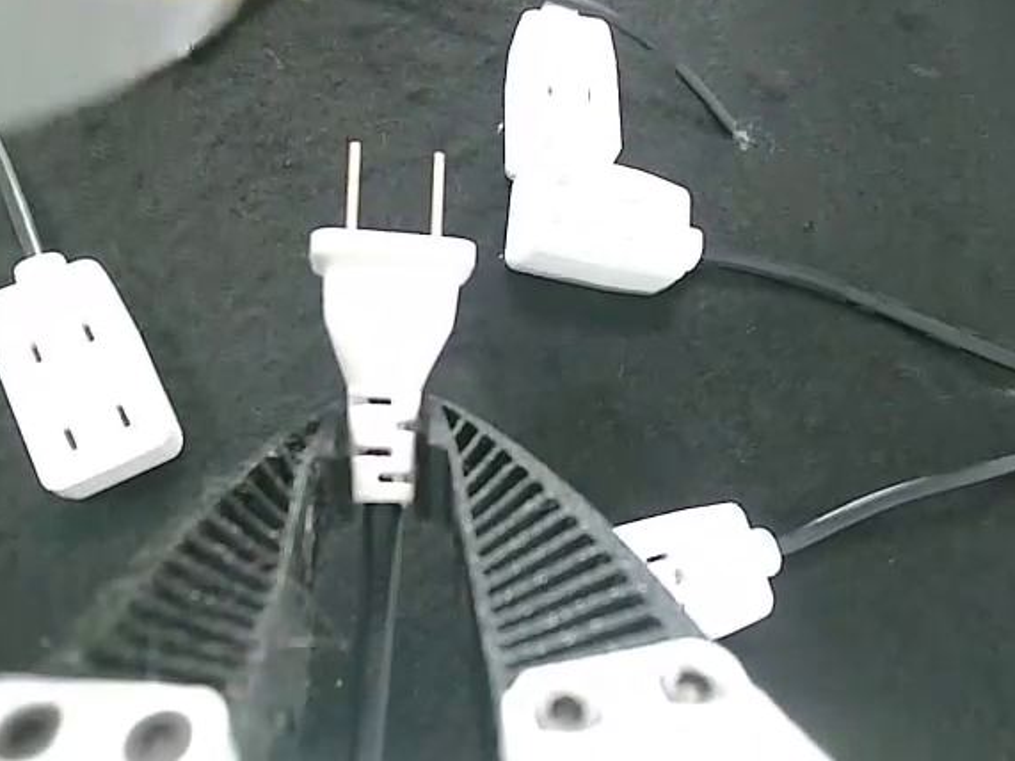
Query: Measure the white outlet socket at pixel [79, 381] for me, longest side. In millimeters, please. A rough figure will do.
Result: Approximately 59 mm.
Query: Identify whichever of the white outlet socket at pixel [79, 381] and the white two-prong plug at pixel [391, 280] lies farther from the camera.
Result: The white outlet socket is the farther one.
